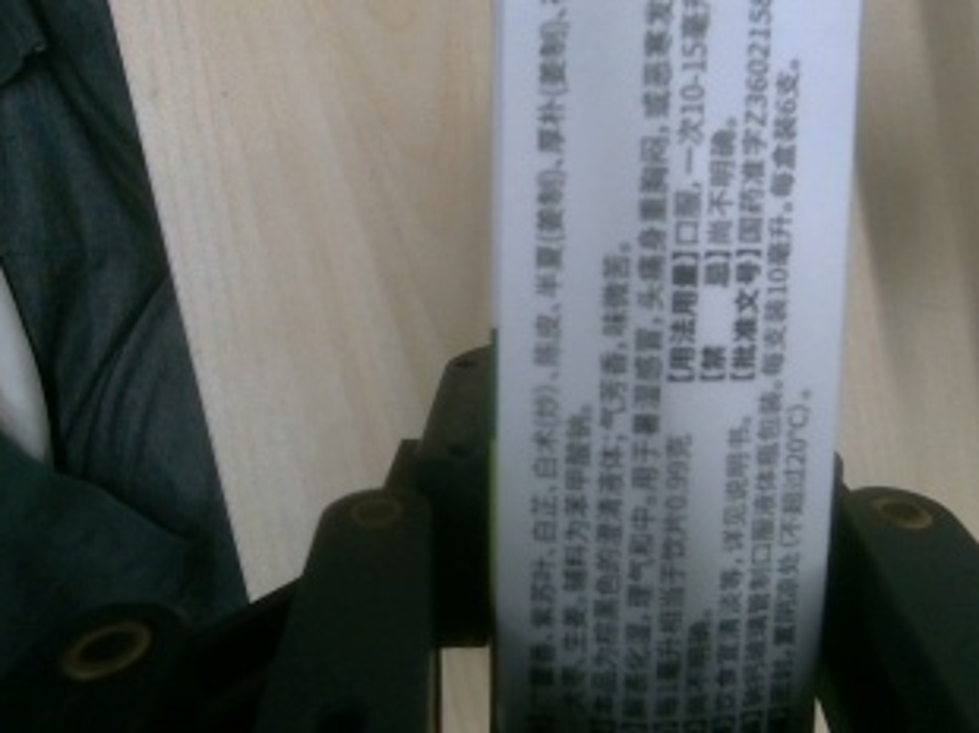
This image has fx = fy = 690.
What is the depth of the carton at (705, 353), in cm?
6.3
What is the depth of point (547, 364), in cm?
6.3
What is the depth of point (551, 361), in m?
0.063
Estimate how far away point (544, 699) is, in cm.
6.8
